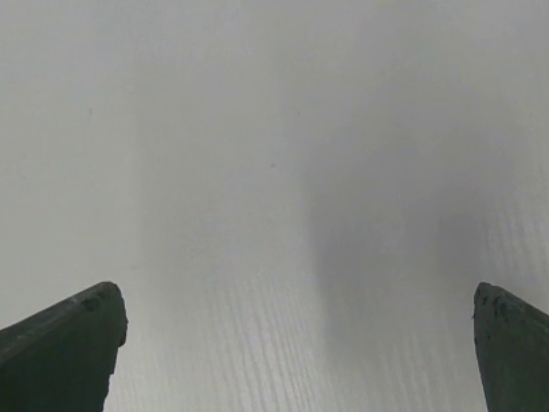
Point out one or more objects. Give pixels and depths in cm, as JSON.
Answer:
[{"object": "bare white table", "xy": [316, 73], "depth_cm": 23.6}]

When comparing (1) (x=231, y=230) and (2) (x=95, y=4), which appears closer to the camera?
(1) (x=231, y=230)

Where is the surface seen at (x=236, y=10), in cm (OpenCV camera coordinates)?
(-1.5, -8.3, 25.0)

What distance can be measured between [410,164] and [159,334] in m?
0.127

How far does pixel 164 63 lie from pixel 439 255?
0.144 meters

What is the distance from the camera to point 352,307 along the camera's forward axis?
0.727ft

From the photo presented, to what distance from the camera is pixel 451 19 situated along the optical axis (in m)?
0.221

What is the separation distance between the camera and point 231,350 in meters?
0.236

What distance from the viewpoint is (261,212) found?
0.237 metres

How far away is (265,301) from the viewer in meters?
0.233

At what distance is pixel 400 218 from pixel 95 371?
128 millimetres

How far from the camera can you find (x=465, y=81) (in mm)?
217

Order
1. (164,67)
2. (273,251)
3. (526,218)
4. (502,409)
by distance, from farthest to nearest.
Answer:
(164,67), (273,251), (526,218), (502,409)

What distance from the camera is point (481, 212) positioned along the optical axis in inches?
8.26

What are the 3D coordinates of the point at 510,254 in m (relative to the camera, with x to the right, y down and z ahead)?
(0.087, 0.018, 0.205)

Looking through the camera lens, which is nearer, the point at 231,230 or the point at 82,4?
the point at 231,230

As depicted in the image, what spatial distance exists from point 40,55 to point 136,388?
0.160m

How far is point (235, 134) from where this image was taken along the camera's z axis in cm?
24.5
